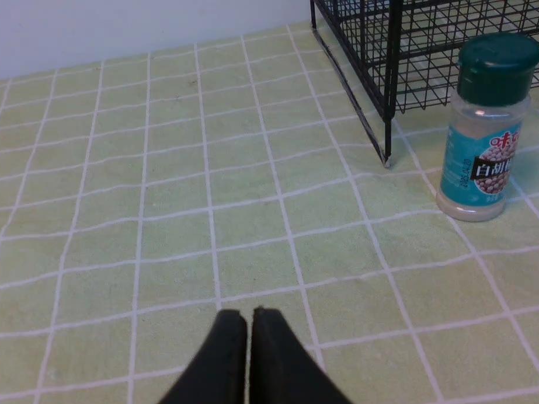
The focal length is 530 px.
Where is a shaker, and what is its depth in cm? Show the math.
Pixel: (485, 128)
Edges: (462, 220), (504, 32)
Apparent size = √((504 − 462)² + (220 − 32)²) = 193 px
Real size ≈ 10.8 cm
Distance from the camera = focal length × real size / apparent size = 530 × 10.8 / 193 = 29.7 cm
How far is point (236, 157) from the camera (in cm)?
39.7
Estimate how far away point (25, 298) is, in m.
0.318
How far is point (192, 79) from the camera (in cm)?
49.4
